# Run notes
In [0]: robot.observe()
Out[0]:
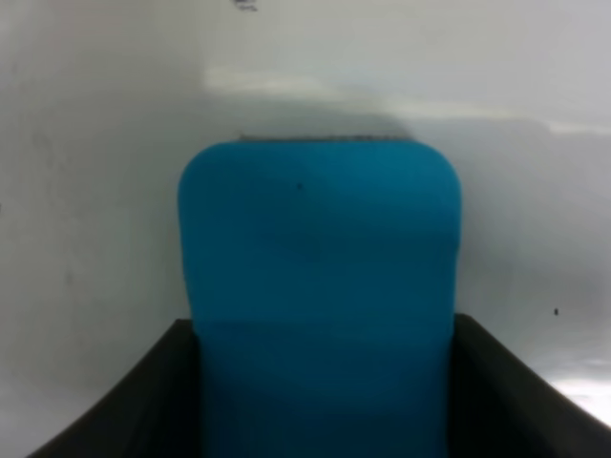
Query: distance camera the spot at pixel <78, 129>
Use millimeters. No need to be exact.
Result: about 128 mm
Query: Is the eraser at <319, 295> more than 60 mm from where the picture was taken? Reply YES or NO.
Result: YES
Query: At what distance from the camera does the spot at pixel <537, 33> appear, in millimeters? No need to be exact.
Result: about 122 mm
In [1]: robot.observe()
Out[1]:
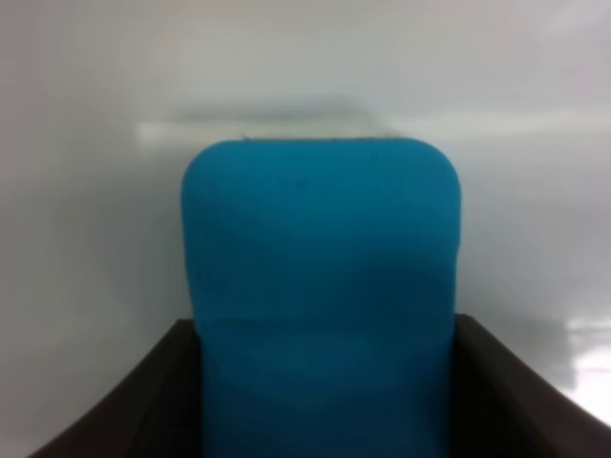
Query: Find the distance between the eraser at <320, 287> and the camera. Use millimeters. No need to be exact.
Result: about 118 mm
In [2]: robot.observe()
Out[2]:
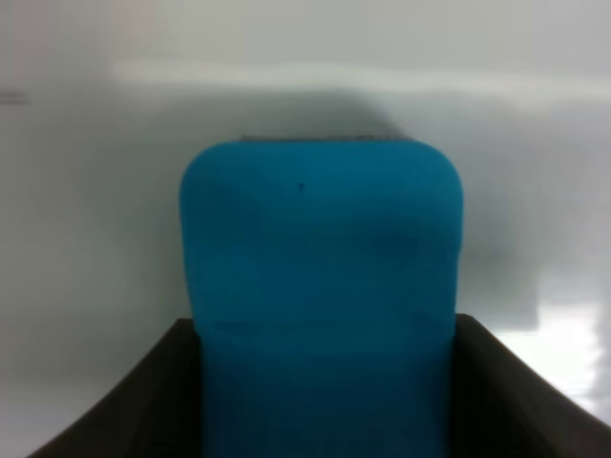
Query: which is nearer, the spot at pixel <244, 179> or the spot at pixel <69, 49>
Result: the spot at pixel <244, 179>
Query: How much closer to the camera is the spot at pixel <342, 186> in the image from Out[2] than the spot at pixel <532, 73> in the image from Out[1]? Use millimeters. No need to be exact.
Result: 26 mm
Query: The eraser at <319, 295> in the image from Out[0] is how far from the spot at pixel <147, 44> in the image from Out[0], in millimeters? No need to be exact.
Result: about 64 mm
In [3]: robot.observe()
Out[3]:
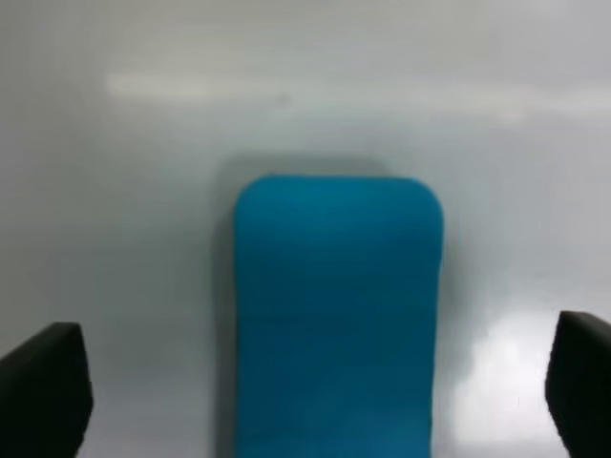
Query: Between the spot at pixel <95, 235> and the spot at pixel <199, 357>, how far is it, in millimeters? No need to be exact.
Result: about 43 mm
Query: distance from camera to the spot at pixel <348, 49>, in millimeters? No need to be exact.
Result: about 153 mm
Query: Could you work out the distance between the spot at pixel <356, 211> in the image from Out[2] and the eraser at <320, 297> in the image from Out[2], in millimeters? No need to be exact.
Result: about 19 mm
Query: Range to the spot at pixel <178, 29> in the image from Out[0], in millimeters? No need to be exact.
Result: about 124 mm
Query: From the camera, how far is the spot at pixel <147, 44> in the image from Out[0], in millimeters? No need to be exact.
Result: about 125 mm
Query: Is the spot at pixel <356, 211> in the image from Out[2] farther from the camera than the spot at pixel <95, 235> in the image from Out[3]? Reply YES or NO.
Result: NO
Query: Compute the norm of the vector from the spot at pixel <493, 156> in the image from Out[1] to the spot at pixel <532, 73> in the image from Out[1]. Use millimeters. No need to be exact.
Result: about 22 mm
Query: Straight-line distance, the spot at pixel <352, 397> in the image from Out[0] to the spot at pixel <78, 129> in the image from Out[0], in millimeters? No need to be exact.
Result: about 83 mm
